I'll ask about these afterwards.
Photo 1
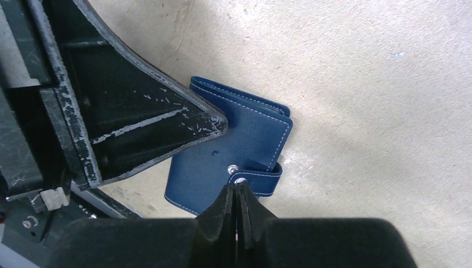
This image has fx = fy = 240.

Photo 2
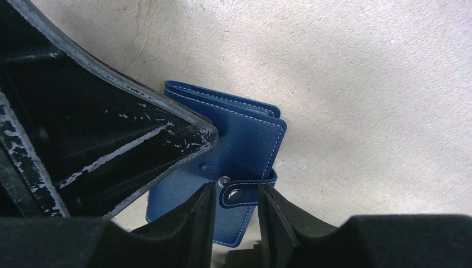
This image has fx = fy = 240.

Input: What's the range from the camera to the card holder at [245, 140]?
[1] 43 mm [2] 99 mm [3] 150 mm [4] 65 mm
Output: 3
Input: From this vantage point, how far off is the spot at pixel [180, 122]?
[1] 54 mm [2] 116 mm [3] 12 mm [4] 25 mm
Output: 2
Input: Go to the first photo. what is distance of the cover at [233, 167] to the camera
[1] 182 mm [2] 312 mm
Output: 1
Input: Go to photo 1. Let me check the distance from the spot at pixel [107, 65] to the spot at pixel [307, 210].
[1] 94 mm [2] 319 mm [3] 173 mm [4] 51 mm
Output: 3
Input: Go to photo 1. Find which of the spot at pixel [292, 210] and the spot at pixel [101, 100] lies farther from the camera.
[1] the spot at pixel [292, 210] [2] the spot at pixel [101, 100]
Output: 1
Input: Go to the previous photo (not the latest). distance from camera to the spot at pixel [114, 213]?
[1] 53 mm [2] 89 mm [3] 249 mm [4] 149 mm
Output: 3
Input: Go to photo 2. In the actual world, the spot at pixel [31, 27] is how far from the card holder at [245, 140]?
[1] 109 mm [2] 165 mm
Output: 1
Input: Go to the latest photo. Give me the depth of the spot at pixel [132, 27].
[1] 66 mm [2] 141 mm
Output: 2
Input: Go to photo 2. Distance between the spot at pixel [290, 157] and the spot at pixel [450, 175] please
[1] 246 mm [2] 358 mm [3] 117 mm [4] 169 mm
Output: 3
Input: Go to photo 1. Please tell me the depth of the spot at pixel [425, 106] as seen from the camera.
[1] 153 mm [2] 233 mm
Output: 1
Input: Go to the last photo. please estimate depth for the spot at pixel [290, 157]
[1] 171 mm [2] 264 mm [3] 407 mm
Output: 1
